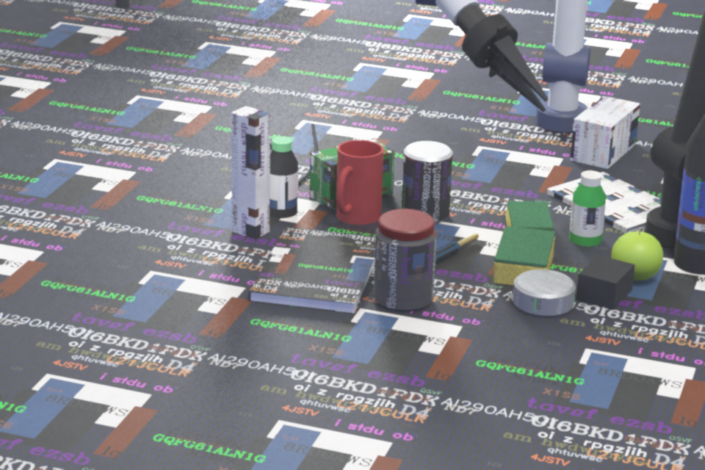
camera-nearest of the spot at pixel (x=276, y=403) and the mug @ (x=359, y=181): The spot at pixel (x=276, y=403)
further back: the jar @ (x=405, y=260) or the spot at pixel (x=311, y=182): The spot at pixel (x=311, y=182)
camera range to the spot at pixel (x=700, y=197): 2.49 metres
